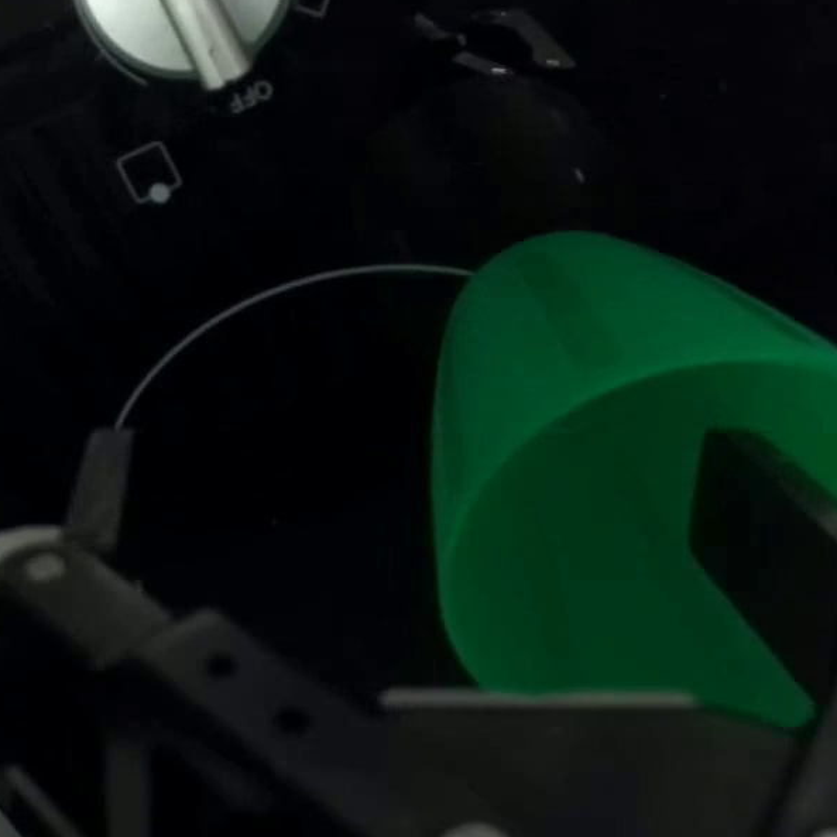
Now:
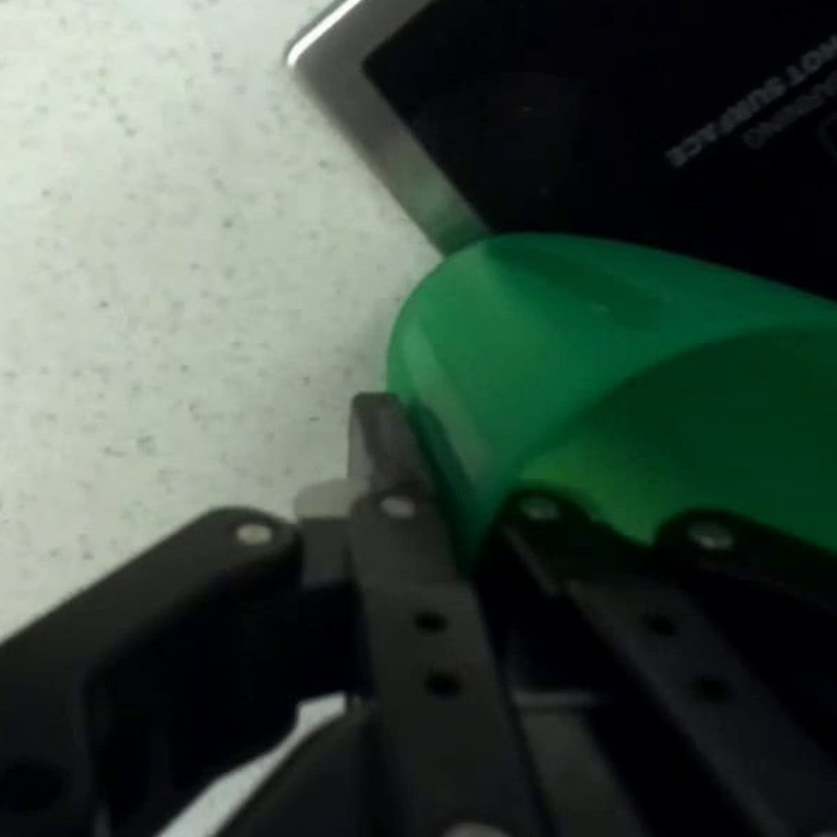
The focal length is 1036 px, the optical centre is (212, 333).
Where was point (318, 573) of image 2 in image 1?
on the gripper
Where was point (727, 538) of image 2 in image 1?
on the gripper
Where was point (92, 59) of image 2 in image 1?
out of view
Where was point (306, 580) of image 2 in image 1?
on the gripper
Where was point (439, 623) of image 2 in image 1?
on the gripper
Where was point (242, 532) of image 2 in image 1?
on the gripper
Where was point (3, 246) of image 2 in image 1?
out of view
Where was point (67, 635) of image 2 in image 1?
on the gripper
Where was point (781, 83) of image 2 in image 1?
out of view
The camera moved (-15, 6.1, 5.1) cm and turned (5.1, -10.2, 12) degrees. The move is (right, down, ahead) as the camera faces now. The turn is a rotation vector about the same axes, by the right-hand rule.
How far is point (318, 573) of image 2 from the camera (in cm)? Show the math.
Same point in image 1: it moves with the camera, so can't triangulate
Estimated depth ≈ 12.3 cm
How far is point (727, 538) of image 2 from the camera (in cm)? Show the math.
Same point in image 1: it moves with the camera, so can't triangulate
Estimated depth ≈ 11.8 cm
